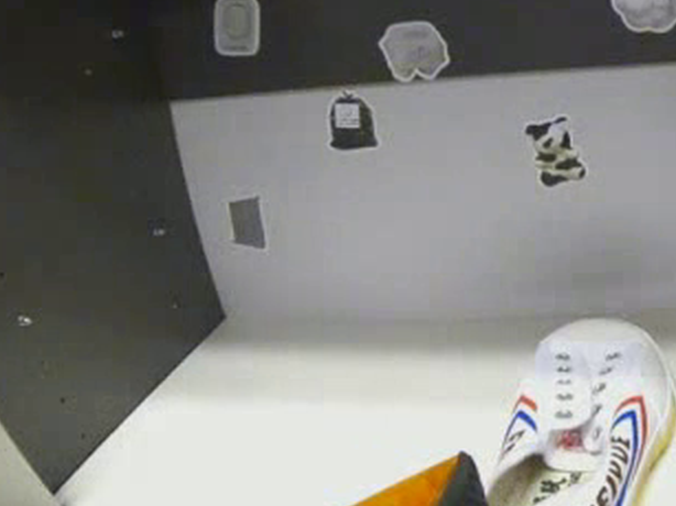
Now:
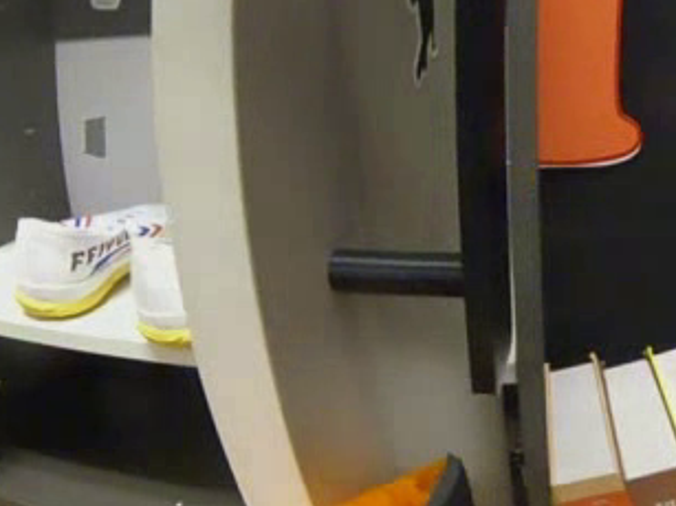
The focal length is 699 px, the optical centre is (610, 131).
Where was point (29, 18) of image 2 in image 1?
[129, 79]
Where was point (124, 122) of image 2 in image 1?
[286, 202]
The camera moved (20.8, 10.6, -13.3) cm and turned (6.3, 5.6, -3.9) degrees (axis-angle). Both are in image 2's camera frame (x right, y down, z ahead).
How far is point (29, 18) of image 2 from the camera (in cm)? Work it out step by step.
Match in image 1: (129, 79)
Lens distortion: too large to triangulate
Estimated depth ≈ 52.2 cm
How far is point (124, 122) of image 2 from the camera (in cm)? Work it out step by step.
Match in image 1: (286, 202)
Lens distortion: too large to triangulate
Estimated depth ≈ 59.1 cm
